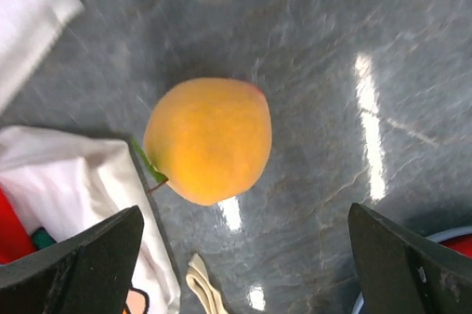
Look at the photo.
Seen from the wrist camera, the white cloth near column 11, row 3 is offset from the fingertips by 12.2 centimetres left.
Compared with the fingertips, the round yellow-orange fruit near column 209, row 131 sits off to the side by 1.7 centimetres left.
Only counting the approach direction, the round yellow-orange fruit near column 209, row 131 is forward of the fingertip plane by 4.6 centimetres.
